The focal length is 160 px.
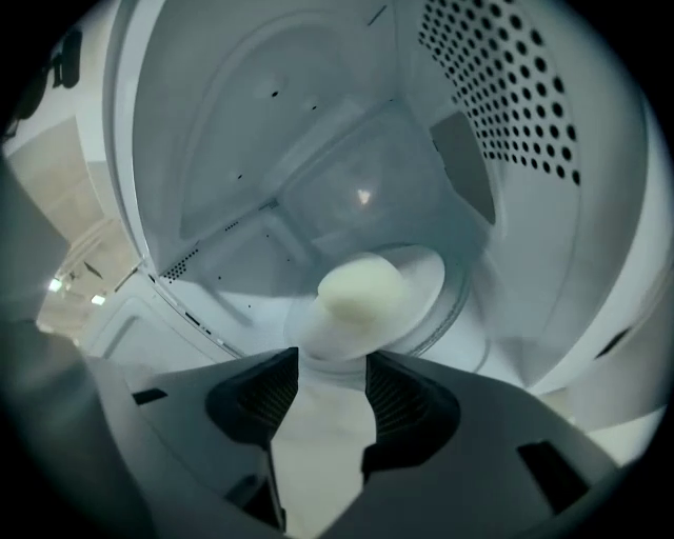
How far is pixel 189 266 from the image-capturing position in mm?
158

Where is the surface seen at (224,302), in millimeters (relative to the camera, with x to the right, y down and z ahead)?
(-157, 46, 193)

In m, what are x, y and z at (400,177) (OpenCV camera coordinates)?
(0.095, -0.139, 0.211)

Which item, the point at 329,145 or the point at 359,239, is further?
the point at 359,239

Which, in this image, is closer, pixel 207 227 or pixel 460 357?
pixel 460 357

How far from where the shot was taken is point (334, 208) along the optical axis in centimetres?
28.5

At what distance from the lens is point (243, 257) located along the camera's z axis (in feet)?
0.784

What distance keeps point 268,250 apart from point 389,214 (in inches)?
8.93

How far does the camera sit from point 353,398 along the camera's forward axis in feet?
0.475

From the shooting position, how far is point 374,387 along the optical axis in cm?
8.2

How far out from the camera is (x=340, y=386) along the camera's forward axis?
0.535 feet

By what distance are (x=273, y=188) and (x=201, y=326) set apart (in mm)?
245

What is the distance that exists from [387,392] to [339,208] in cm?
27.7

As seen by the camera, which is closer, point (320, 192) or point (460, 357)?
point (460, 357)

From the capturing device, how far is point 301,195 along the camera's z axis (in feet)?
0.941

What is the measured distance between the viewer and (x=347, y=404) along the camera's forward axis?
14.2 cm

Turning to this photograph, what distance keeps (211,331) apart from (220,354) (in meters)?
0.036
